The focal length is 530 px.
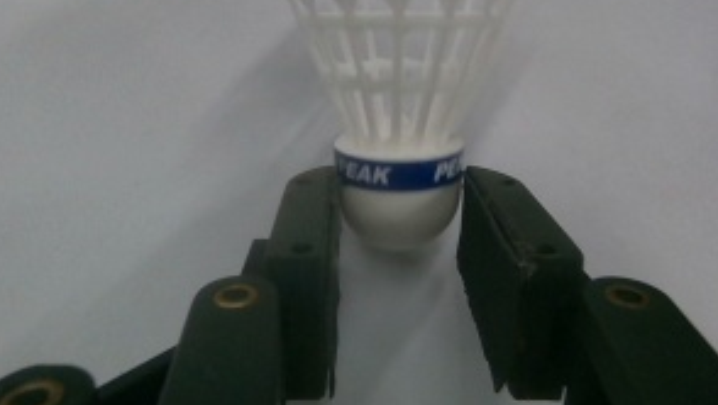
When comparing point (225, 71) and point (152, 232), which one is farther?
point (225, 71)

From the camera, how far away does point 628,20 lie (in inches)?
7.23

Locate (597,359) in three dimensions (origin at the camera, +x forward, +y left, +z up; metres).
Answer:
(0.065, -0.029, -0.019)

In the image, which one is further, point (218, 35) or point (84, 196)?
point (218, 35)

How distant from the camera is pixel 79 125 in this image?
111mm

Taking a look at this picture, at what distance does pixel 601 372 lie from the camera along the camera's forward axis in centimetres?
6.3

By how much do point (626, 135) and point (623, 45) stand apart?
0.134 ft

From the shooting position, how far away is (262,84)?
0.425 feet

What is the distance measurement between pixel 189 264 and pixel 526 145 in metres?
0.092

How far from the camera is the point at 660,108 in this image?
6.49 inches

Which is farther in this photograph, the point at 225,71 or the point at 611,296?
the point at 225,71

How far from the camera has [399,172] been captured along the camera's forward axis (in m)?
0.090

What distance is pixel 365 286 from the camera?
0.111m

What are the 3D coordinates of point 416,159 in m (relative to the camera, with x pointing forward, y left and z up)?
(0.090, -0.010, 0.007)

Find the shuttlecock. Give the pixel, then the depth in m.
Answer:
[404,71], 0.091 m

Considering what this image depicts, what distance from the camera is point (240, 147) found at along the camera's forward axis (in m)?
0.119

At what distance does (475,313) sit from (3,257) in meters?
0.089

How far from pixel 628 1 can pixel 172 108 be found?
0.165 meters
